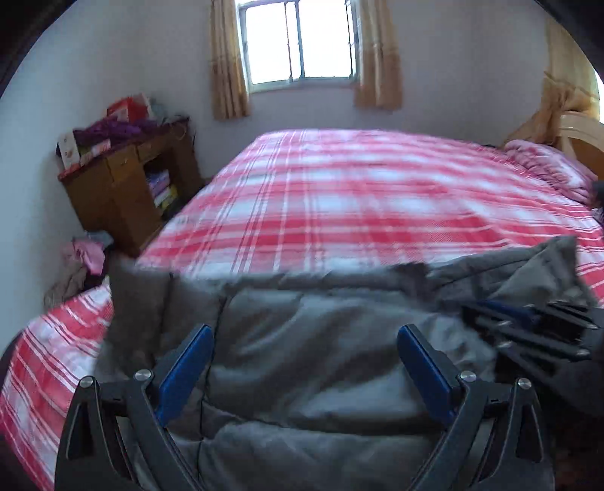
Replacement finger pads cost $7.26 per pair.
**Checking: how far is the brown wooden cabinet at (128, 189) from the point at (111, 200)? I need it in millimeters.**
141 mm.

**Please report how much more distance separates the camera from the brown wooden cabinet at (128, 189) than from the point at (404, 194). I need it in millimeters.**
668 mm.

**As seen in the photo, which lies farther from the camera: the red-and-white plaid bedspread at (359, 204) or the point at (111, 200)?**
The point at (111, 200).

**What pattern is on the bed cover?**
Red and white plaid

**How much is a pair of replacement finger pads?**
A pair costs $7.26.

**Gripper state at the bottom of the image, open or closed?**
Open

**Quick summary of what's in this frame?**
A grey quilted jacket lies on a bed with a red-and-white plaid cover, with gripper jaws in the foreground and a wooden desk and curtained window behind.

